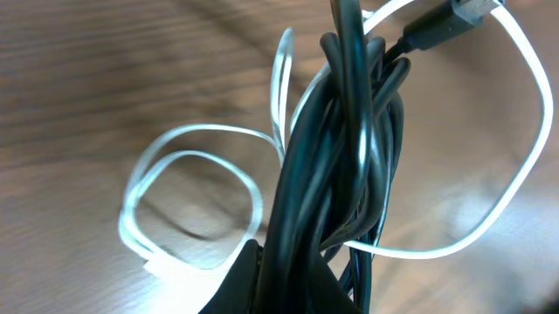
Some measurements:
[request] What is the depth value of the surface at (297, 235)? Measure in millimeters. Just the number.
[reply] 75
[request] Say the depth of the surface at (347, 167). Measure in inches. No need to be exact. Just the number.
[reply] 3
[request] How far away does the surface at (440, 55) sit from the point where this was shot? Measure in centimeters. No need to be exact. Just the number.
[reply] 35
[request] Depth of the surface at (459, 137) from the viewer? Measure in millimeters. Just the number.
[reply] 344
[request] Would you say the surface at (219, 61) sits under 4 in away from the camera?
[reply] no
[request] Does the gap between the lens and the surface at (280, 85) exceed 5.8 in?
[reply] yes
